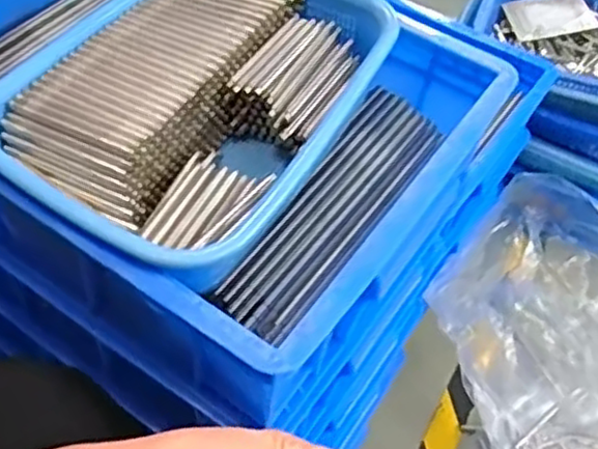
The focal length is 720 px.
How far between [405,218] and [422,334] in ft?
1.751

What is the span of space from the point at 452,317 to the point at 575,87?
326 mm

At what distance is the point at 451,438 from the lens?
0.892m

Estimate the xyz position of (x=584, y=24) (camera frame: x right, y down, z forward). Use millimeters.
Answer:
(391, -275, 999)

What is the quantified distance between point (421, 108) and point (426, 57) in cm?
4.3

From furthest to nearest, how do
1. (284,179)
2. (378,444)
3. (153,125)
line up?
(378,444) → (153,125) → (284,179)

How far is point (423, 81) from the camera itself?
0.559 meters

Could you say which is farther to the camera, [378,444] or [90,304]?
[378,444]

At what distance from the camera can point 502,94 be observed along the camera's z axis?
0.508 m

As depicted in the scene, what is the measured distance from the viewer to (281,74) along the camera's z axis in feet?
1.729

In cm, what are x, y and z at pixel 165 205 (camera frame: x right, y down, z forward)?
(-8.7, -1.2, 45.9)

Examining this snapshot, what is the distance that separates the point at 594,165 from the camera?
38.26 inches

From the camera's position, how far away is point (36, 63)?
1.545ft

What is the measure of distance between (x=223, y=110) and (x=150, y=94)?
61 mm

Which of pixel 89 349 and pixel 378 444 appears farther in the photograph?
pixel 378 444

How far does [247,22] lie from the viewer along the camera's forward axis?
21.22 inches

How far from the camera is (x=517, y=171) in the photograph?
3.186ft

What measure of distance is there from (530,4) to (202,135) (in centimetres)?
70.8

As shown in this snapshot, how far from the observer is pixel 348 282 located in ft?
1.304

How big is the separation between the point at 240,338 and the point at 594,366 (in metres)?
0.616

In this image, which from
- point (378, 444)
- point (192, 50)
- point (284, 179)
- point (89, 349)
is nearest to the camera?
point (284, 179)

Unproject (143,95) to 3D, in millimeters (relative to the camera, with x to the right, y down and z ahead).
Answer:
(-105, -87, 478)

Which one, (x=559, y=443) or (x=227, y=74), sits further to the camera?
(x=559, y=443)
